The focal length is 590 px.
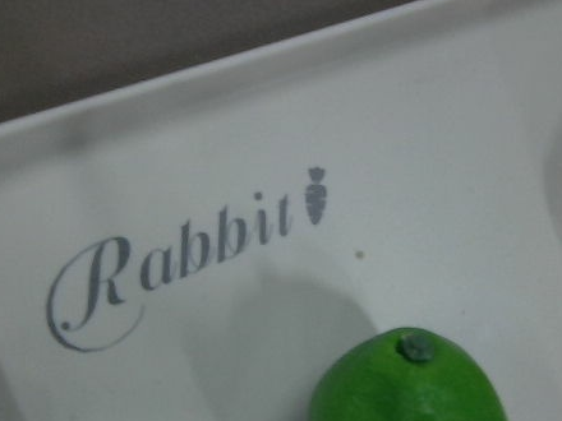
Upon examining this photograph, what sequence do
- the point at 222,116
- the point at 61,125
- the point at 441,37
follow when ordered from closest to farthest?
the point at 61,125 → the point at 222,116 → the point at 441,37

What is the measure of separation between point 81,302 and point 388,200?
9.6 centimetres

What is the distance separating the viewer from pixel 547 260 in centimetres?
21.0

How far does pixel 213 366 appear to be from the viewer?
17.2 centimetres

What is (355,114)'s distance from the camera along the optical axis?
184 mm

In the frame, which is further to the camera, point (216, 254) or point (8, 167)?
point (216, 254)

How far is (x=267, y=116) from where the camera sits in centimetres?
17.5

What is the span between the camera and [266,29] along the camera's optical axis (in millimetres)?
175

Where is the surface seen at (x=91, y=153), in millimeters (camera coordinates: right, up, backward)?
(-51, 15, -159)

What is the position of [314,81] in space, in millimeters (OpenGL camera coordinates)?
(10, 39, -179)

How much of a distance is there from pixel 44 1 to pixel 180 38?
3.6cm

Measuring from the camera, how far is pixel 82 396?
161 mm

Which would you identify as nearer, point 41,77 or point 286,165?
point 41,77

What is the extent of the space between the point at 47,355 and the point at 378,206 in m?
0.104

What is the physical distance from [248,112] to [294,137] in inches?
0.62

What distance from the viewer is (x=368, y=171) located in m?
0.186

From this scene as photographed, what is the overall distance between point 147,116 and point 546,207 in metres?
0.141

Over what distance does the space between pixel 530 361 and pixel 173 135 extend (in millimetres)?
146

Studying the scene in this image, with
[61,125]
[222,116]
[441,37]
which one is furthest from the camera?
[441,37]

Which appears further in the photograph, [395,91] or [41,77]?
[395,91]

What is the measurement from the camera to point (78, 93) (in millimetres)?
159

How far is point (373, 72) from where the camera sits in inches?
7.31

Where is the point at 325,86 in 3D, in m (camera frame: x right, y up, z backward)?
(0.013, 0.038, -0.180)
